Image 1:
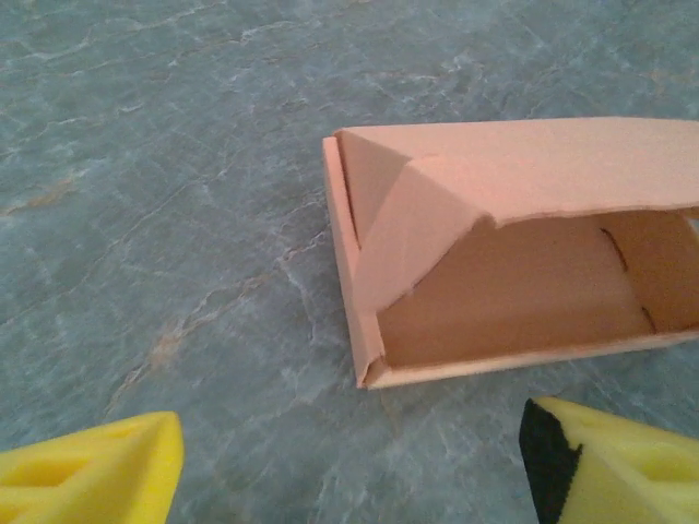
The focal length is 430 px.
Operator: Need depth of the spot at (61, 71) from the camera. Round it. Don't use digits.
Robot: Twenty-four centimetres.
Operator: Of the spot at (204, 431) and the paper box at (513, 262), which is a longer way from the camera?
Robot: The paper box at (513, 262).
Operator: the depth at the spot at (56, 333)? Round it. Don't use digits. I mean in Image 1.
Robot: Eighteen centimetres.
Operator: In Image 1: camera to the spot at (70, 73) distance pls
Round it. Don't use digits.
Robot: Twenty-four centimetres.
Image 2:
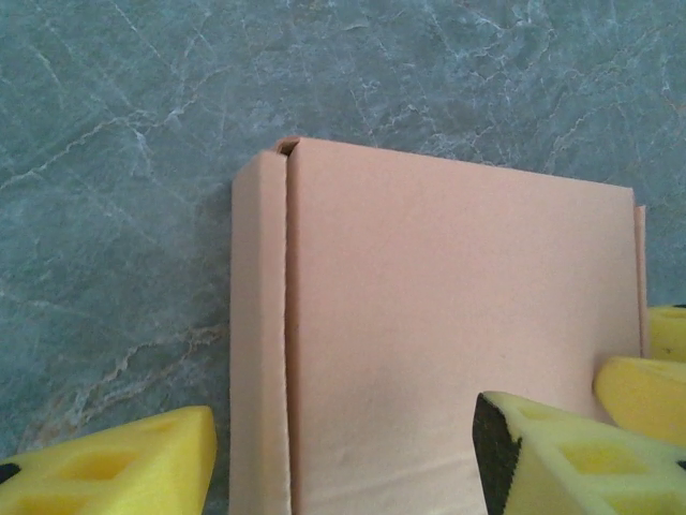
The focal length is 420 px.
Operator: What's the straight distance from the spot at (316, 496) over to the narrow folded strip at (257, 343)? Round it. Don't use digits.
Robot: Four centimetres.
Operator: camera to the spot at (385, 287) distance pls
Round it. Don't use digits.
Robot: Eleven centimetres.
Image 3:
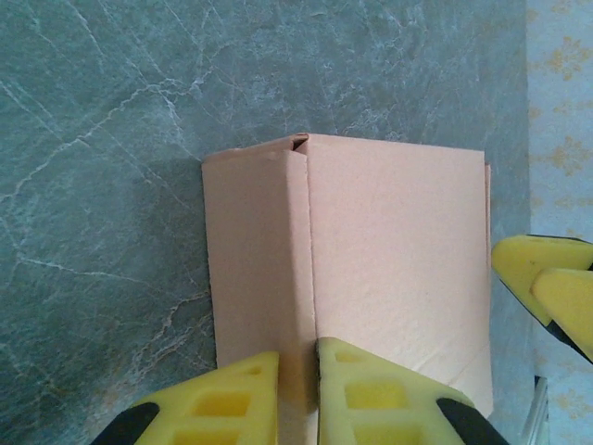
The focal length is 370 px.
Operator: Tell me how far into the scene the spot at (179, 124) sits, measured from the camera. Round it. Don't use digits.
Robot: Eleven centimetres.
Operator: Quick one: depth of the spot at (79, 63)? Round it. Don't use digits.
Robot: Nine centimetres.
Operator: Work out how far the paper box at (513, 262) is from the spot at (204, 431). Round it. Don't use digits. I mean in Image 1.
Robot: Sixteen centimetres.
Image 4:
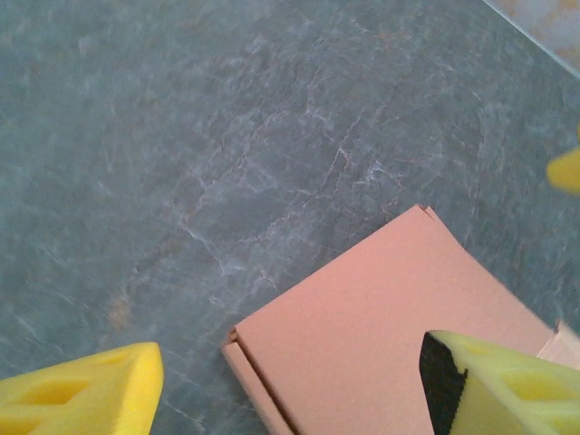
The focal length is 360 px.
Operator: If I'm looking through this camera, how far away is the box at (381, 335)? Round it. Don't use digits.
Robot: Eighteen centimetres.
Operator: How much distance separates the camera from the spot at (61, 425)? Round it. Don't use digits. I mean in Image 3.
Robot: Nine centimetres.
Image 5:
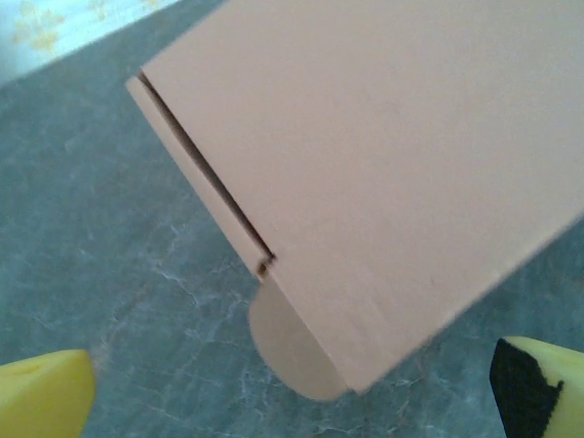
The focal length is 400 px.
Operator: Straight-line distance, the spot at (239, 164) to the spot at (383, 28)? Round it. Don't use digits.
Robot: Seven centimetres.
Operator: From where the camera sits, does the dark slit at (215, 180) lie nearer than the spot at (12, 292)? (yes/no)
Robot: Yes.
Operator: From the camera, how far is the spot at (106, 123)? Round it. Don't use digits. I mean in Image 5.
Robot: Thirty-seven centimetres.
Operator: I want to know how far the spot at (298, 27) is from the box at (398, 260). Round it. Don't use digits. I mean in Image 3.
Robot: Ten centimetres.
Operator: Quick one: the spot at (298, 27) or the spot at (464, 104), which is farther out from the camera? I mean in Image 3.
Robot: The spot at (464, 104).
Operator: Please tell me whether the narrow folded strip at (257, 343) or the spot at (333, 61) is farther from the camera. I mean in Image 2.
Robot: The spot at (333, 61).
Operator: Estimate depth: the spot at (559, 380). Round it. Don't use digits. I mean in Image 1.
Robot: Nineteen centimetres.
